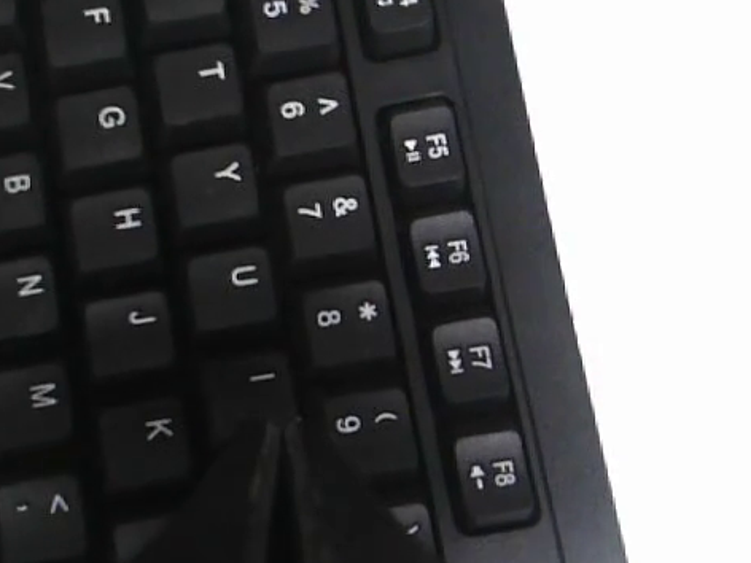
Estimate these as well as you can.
1. The keyboard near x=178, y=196: how far above or below the gripper axis, as the wrist camera sees it? Round it. Spell it out.
up four centimetres
2. How far from the camera would you say the keyboard is? Round it. Spell it out.
fourteen centimetres
3. Do we move right or left to line up with the keyboard?
left
